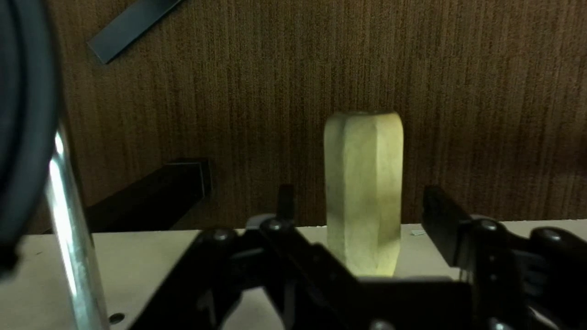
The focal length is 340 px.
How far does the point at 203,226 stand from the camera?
1.072m

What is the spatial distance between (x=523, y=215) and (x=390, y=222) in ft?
3.678

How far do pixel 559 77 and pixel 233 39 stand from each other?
906 mm

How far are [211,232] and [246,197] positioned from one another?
3.078 ft

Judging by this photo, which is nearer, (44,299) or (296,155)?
(44,299)

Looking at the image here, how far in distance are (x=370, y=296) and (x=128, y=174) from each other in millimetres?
1106

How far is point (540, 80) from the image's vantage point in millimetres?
932

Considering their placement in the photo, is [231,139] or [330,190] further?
[231,139]

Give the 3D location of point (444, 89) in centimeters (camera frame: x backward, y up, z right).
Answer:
(-94.4, 21.4, 41.5)

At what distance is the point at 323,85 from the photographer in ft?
3.117

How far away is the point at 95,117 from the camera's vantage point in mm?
1007

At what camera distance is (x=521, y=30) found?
0.901 metres

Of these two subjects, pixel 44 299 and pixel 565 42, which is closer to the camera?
pixel 44 299

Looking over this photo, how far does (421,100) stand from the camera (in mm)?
952

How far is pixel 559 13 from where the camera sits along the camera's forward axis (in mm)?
888

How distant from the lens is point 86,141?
3.373 ft

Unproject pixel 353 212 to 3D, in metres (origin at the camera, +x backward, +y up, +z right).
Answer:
(-0.139, -0.019, 0.024)

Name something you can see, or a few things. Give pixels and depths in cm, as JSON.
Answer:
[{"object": "wooden handle", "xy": [365, 188], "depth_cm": 13.6}, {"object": "shiny metal rod", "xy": [75, 239], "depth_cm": 16.7}]
